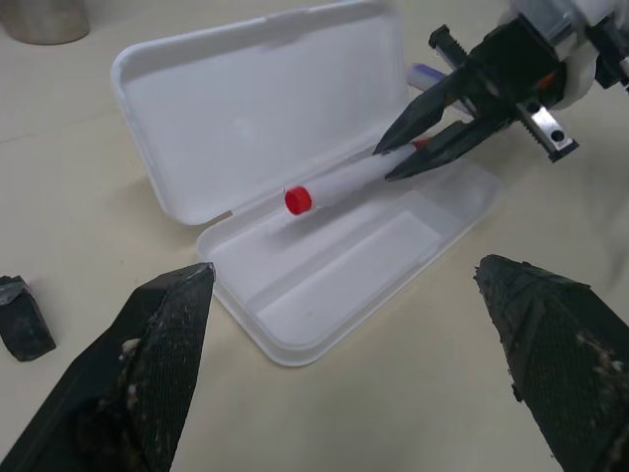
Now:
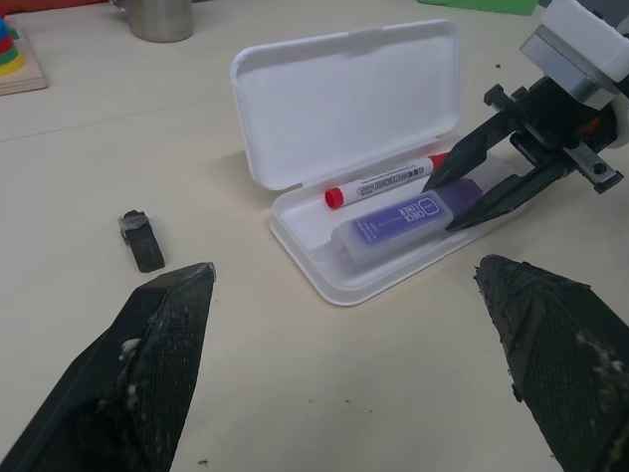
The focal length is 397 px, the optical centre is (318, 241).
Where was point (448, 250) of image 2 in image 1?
[415, 271]
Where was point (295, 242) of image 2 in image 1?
[228, 289]
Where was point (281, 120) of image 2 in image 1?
[192, 136]
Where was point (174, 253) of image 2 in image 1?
[67, 327]
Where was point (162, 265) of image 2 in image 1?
[52, 347]
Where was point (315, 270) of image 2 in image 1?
[258, 323]
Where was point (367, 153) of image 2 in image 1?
[308, 162]
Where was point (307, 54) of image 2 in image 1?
[215, 48]
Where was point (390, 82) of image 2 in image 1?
[325, 75]
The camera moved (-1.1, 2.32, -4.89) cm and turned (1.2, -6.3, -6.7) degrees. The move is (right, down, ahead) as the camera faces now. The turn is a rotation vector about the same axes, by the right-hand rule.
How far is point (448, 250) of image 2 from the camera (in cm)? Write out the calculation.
Same point in image 1: (415, 271)
Lens distortion: small
With the camera's turn undone = (415, 271) rotated by (-1.2, 6.3, 6.7) degrees = (458, 295)
Shift in y = 295 - 250 = 45 px
Pixels from centre = 295 - 241 = 54 px
Depth = (focal length * move down - pixels from centre * move ahead) / shift = (397 * 2.32 - 54 * (-4.89)) / 45 = (921.04 - (-264.06)) / 45 = 1185.1 / 45 = 26.3 cm
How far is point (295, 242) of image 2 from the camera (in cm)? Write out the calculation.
Same point in image 1: (228, 289)
Lens distortion: small
With the camera's turn undone = (228, 289) rotated by (-1.2, 6.3, 6.7) degrees = (267, 288)
Shift in y = 288 - 242 = 46 px
Pixels from centre = 288 - 241 = 47 px
Depth = (focal length * move down - pixels from centre * move ahead) / shift = (397 * 2.32 - 47 * (-4.89)) / 46 = (921.04 - (-229.83)) / 46 = 1150.87 / 46 = 25.0 cm
